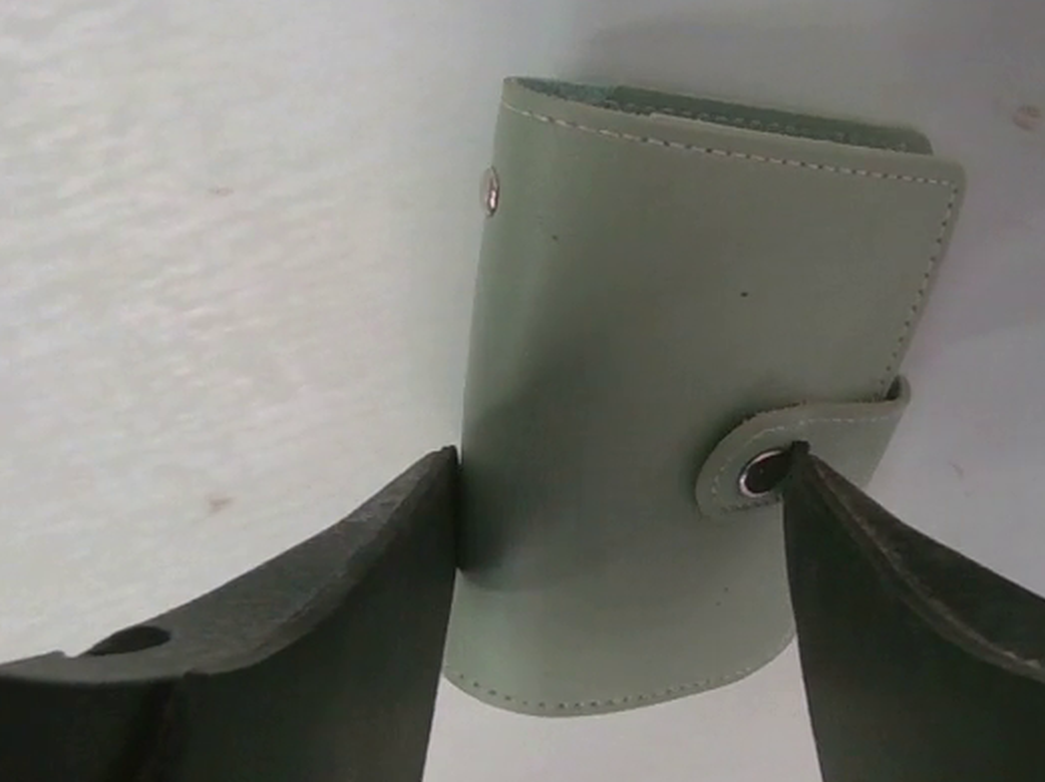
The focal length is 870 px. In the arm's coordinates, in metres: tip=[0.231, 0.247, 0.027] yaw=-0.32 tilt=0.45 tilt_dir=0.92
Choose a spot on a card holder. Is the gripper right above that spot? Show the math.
Card holder: at (678, 331)
Going straight down, the gripper lands at: (622, 469)
Offset right in the image ≈ 0.008 m
Offset up in the image ≈ 0.029 m
Image right, in the arm's axes = (cos(yaw), sin(yaw)) = (cos(-0.32), sin(-0.32)) = (0.949, -0.315)
Image up, in the arm's axes = (-sin(yaw), cos(yaw)) = (0.315, 0.949)
Move = offset right × image right + offset up × image up = 0.008 × (0.949, -0.315) + 0.029 × (0.315, 0.949) = (0.017, 0.025) m
New position = tip + move = (0.231, 0.247) + (0.017, 0.025) = (0.248, 0.272) m
Distance to move = √(0.017² + 0.025²) = 0.030 m
Lined up (within 0.02 m)? 0.030 ≥ 0.02, so no
